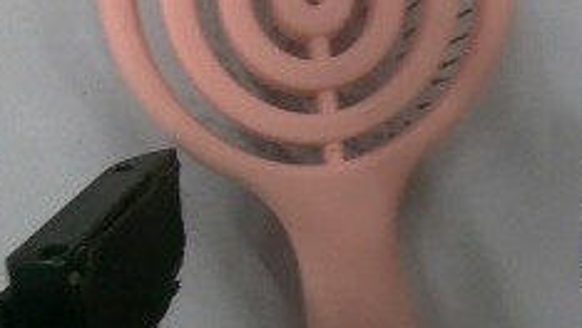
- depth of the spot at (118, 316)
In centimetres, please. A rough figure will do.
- Roughly 7 cm
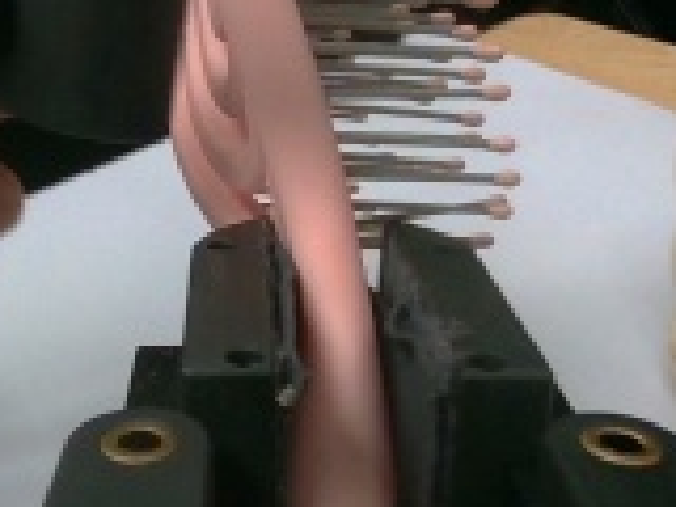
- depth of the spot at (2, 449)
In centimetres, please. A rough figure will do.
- Roughly 35 cm
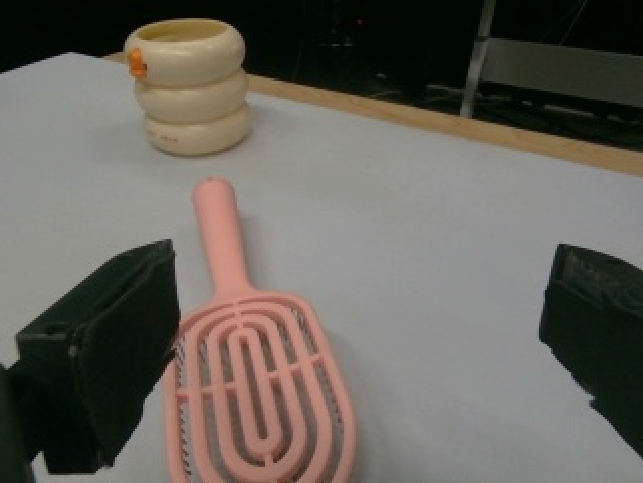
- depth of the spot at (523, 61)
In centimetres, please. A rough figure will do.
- Roughly 152 cm
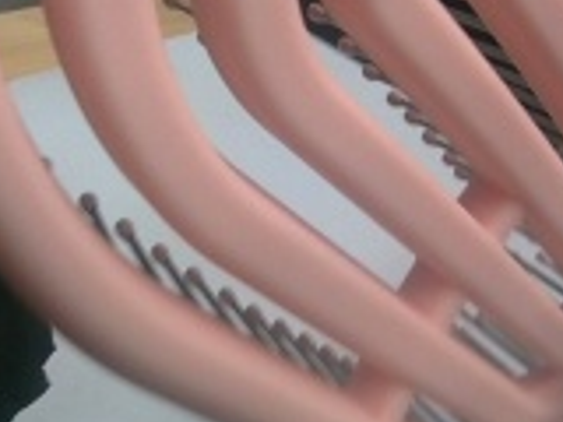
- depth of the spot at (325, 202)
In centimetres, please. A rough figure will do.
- Roughly 44 cm
